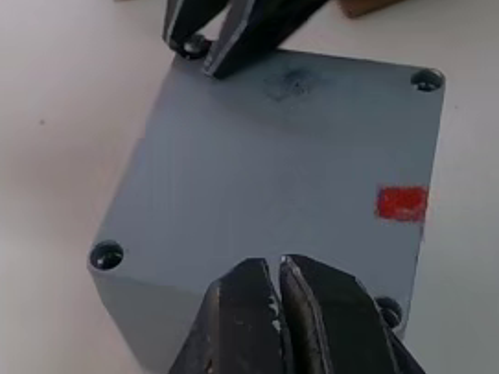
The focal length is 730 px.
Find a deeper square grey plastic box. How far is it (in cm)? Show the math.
Location: (301, 153)
Edge pixels: (114, 197), (421, 237)
Apparent size = √((421 - 114)² + (237 - 197)²) = 310 px
True size ≈ 6.8 cm
Depth = focal length · true size / apparent size = 730 · 6.8 / 310 = 16.0 cm
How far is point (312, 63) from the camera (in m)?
0.179
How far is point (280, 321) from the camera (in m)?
0.076
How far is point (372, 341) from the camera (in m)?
0.072
